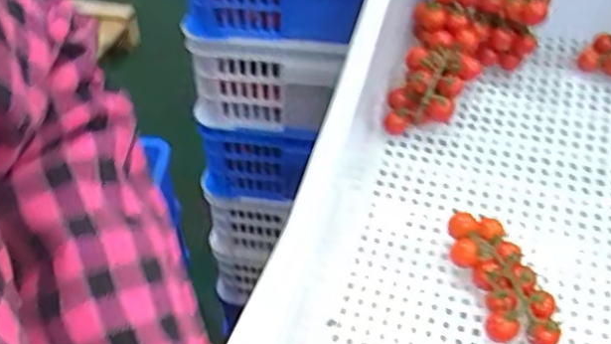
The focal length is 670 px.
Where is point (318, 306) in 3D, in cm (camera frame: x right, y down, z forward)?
(1.1, 11.9, 58.6)

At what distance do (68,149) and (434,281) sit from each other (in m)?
0.364

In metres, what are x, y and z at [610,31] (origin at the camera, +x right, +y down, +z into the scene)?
(0.320, -0.147, 0.743)

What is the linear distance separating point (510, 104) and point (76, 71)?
0.486 metres

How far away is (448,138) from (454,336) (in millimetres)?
208

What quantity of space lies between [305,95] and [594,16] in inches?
14.27

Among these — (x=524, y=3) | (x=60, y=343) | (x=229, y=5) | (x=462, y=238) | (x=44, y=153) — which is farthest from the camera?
(x=229, y=5)

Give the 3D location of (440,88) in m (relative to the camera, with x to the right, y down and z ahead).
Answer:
(0.128, -0.079, 0.657)

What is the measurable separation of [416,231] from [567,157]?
0.171 metres

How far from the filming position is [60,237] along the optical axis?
0.321 meters

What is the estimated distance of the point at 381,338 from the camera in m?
0.568

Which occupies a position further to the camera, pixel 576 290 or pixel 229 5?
pixel 229 5

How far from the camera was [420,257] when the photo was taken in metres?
0.614

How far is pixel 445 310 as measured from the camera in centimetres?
57.9

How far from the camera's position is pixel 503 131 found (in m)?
0.696

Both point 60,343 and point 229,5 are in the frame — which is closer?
point 60,343

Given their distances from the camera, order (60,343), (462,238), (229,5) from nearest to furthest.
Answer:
(60,343) < (462,238) < (229,5)

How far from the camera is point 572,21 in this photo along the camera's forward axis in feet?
2.431

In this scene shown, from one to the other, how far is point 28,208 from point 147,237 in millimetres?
65

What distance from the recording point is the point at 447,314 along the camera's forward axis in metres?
0.577

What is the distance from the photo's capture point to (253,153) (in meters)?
1.028

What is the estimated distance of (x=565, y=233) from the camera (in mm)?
624
